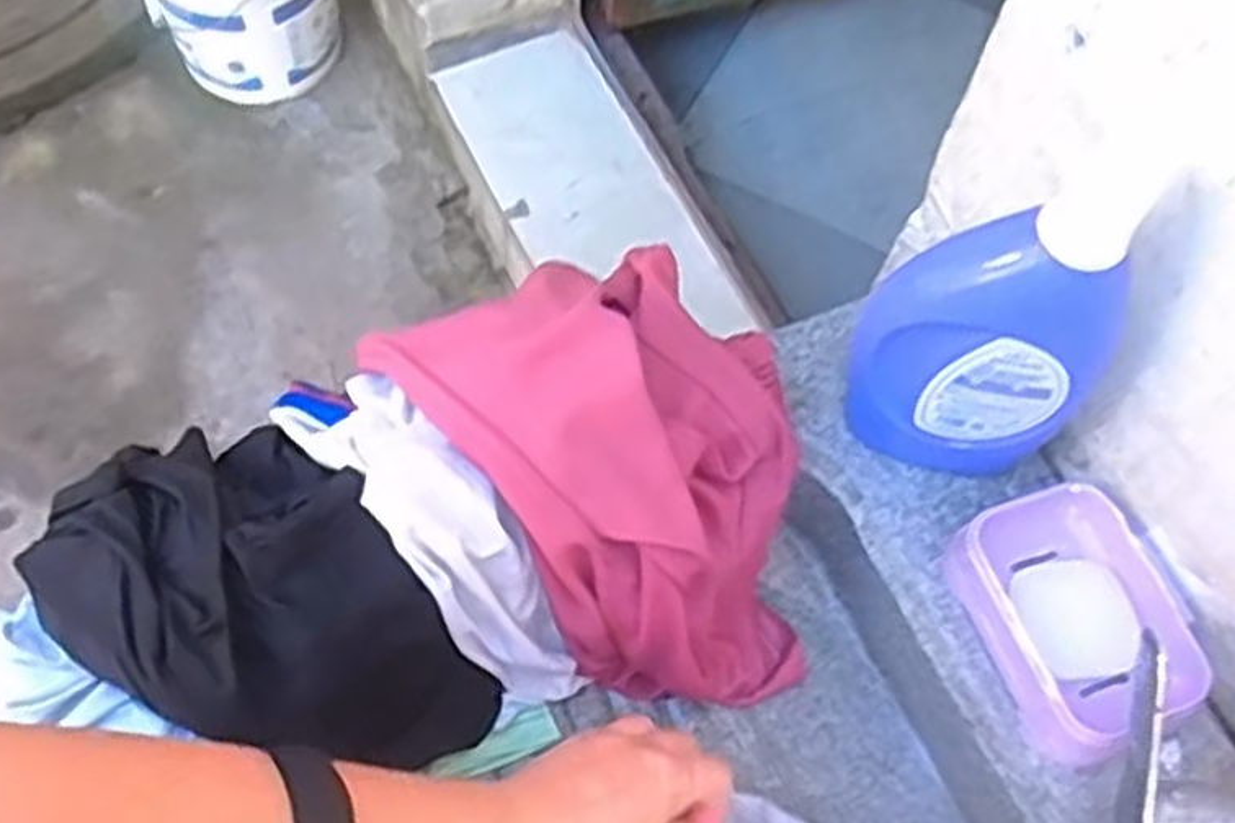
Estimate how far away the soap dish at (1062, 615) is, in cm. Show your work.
Endpoints: (996, 505), (1122, 751)
True size ~ 13.3 cm
Size in the image = sqrt((1122 - 996)**2 + (751 - 505)**2) = 276 px
Focal length ~ 1190 px
Distance = focal length * true size / size in the image = 1190 * 13.3 / 276 = 57.3 cm
